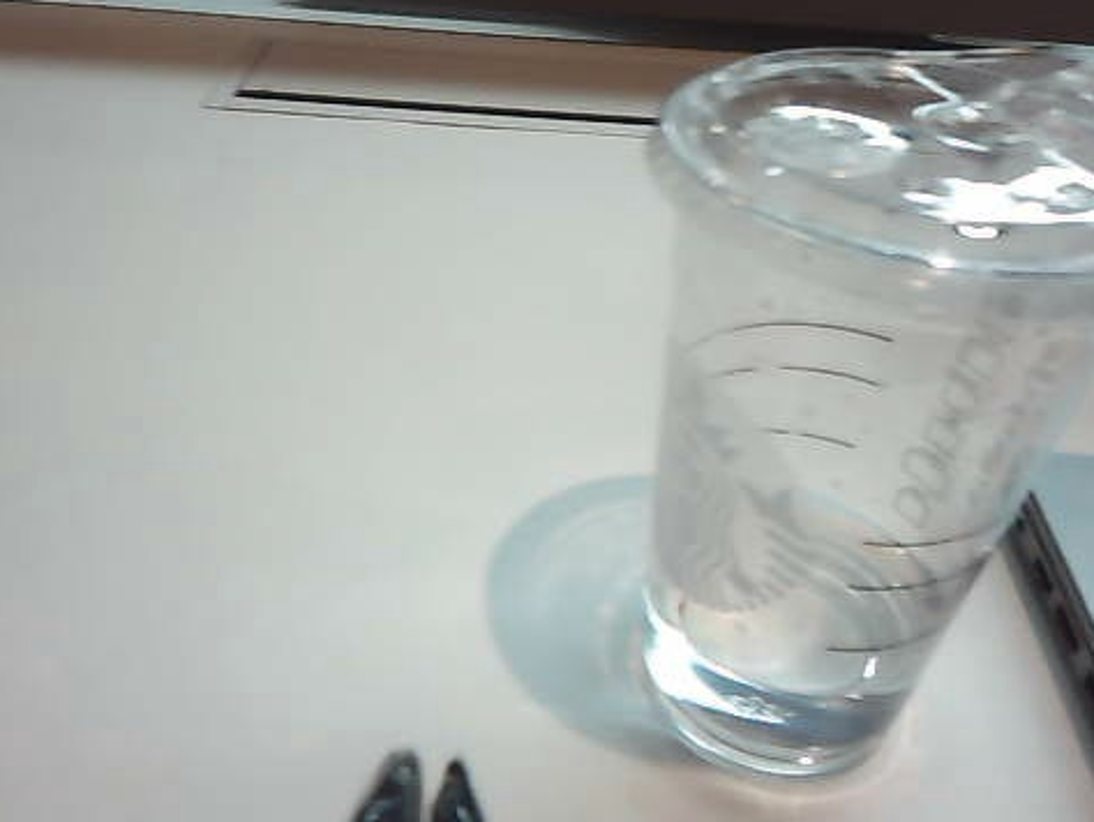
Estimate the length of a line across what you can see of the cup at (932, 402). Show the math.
True size ≈ 12.6 cm
Edges: (929, 654), (937, 53)
Size in pixels = √((937 - 929)² + (654 - 53)²) = 601 px
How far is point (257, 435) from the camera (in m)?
0.340
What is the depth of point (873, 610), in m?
0.209
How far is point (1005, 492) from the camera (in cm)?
19.7
